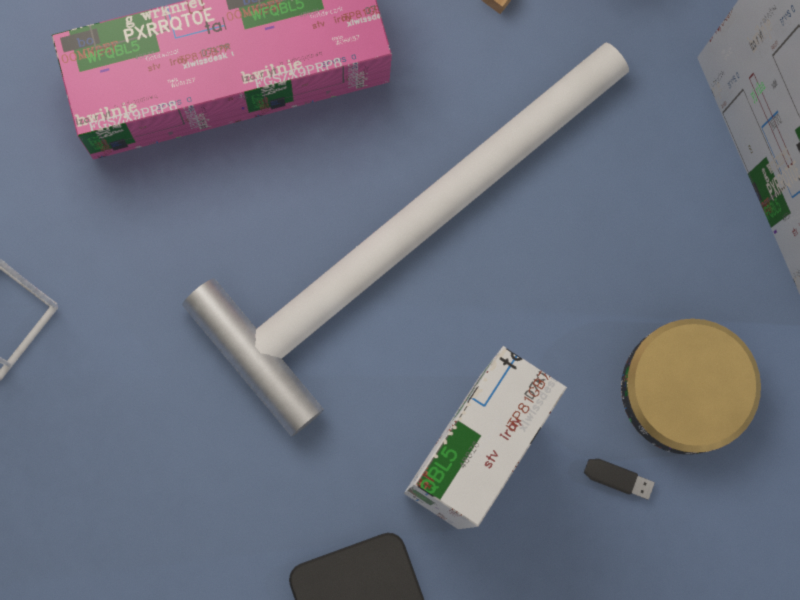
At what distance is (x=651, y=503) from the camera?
1.12 meters

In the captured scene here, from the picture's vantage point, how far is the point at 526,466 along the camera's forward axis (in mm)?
1120

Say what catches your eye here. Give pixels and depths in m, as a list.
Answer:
- hammer [386,246]: 1.111 m
- USB stick [618,478]: 1.113 m

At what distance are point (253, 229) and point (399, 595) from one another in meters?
0.26

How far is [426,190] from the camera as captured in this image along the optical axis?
1.12 meters

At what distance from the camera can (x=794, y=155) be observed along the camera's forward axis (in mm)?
1046

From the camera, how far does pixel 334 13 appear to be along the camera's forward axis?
3.569ft

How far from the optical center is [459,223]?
44.90 inches

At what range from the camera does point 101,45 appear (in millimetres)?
1081

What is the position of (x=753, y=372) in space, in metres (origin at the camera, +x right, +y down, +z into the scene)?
(0.223, 0.046, 1.097)

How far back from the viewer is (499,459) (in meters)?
0.95

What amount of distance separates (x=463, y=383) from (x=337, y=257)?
0.12 m

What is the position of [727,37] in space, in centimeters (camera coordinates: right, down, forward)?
(20.4, -16.4, 108.3)

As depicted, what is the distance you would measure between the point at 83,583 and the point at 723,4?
568 millimetres

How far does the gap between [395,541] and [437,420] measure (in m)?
0.08
